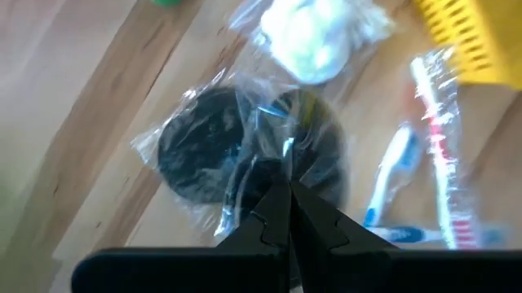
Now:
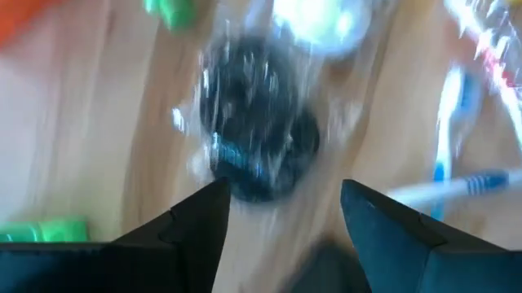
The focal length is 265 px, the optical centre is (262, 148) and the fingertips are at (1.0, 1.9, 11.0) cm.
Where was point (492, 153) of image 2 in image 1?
[417, 212]
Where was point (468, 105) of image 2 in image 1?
[408, 164]
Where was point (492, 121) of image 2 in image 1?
[423, 184]
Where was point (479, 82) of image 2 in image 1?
[421, 145]
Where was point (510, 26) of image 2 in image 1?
[455, 106]
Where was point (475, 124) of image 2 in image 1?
[410, 183]
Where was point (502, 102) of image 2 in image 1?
[433, 169]
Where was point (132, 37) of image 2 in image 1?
out of view
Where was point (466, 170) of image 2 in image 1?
[393, 221]
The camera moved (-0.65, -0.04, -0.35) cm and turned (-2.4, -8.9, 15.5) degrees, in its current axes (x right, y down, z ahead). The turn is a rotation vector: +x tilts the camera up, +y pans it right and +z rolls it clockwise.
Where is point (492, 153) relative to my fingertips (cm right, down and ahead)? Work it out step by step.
Same point in image 1: (417, 212)
Lens distortion: small
Corrected for the turn = (417, 212) rotated by (2.4, 8.9, -15.5) degrees = (489, 153)
Shift in x = 489 − 492 = -3 px, too small to triangulate
Depth by eye ≈ 19.8 cm
Right of the camera ≈ 17.4 cm
Down from the camera ≈ 0.4 cm
From the fingertips = (right, down, depth) − fingertips = (17.4, 0.4, 19.8) − (1.0, 1.9, 11.0) = (16.4, -1.5, 8.8) cm
Between the fingers? no
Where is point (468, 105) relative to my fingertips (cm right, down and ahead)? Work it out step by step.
Same point in image 1: (408, 164)
Lens distortion: small
Corrected for the turn = (408, 164) rotated by (2.4, 8.9, -15.5) degrees = (464, 104)
Shift in x = 464 − 468 = -4 px, too small to triangulate
Depth by eye ≈ 19.7 cm
Right of the camera ≈ 15.5 cm
Down from the camera ≈ -3.3 cm
From the fingertips = (right, down, depth) − fingertips = (15.5, -3.3, 19.7) − (1.0, 1.9, 11.0) = (14.5, -5.2, 8.7) cm
Between the fingers? no
